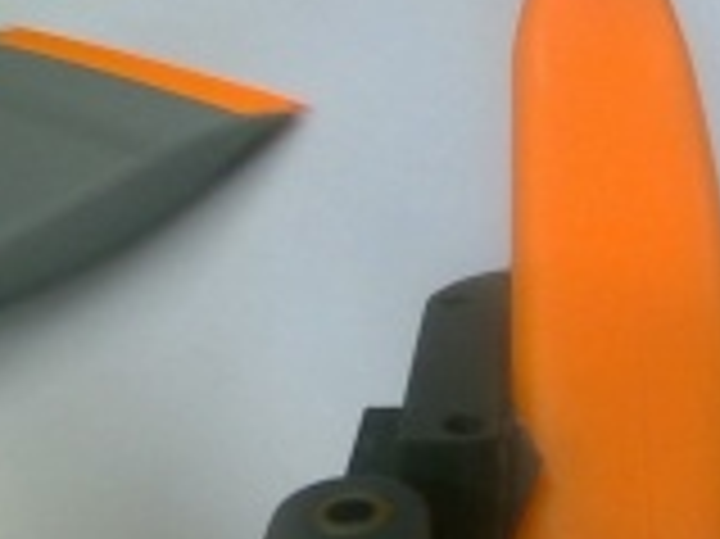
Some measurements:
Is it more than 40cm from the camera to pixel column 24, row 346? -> No
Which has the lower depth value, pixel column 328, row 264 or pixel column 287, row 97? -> Pixel column 328, row 264
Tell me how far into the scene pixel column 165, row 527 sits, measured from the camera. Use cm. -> 22.4cm
